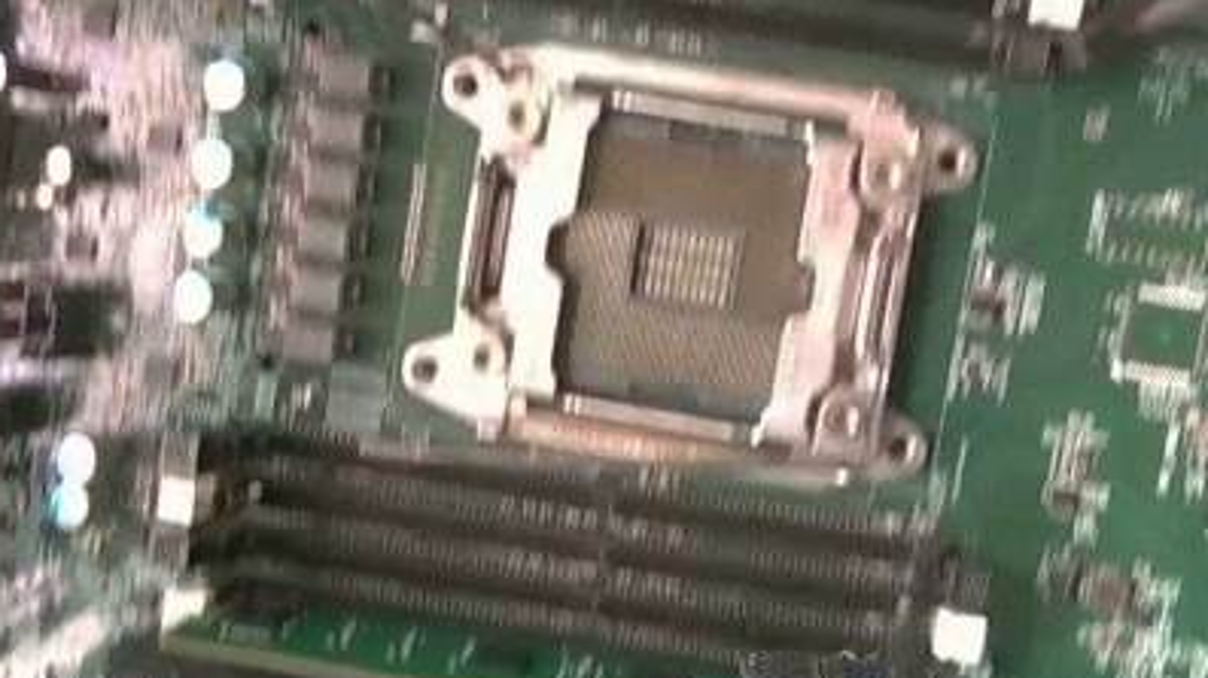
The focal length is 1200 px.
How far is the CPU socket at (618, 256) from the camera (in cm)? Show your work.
True size ≈ 8.4 cm
Endpoints: (463, 234), (903, 298)
Size in pixels = √((903 - 463)² + (298 - 234)²) = 445 px
Depth = focal length · true size / size in pixels = 1200 · 8.4 / 445 = 22.7 cm
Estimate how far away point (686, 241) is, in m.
0.229
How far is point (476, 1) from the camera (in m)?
0.230
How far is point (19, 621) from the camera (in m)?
0.244
